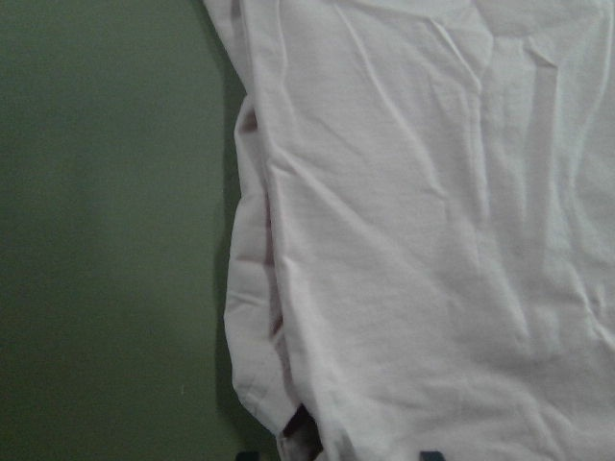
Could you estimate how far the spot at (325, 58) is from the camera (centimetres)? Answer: 18.8
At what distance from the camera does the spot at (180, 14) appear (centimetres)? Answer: 19.7
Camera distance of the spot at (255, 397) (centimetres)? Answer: 16.3
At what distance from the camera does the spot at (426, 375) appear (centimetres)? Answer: 17.9
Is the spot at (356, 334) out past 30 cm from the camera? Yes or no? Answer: no
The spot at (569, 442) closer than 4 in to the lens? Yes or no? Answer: no
